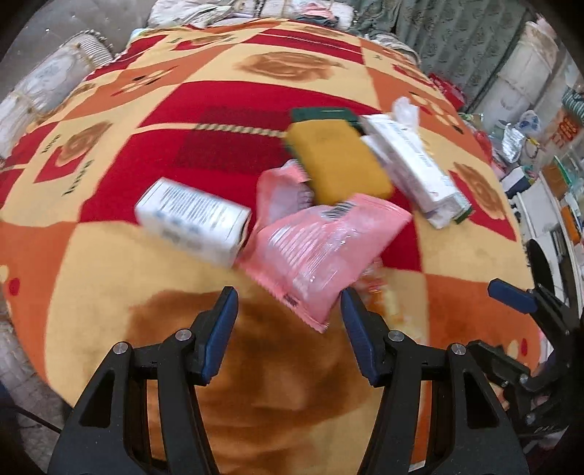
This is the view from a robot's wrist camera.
What's the distance from my viewpoint to the blanket seen at (110, 285)?
0.123 m

What's the distance from my viewpoint to the spot at (435, 250)?
0.186 m

What's the distance from my viewpoint to the spot at (299, 299)?
0.123 m

What's the distance from my viewpoint to the spot at (142, 330)?
0.116 m

What's the distance from my viewpoint to the spot at (267, 284)?
0.132 m

What's the distance from my viewpoint to the spot at (400, 135)?
0.197 m

From the camera, how far is the spot at (211, 419)?
0.099 m

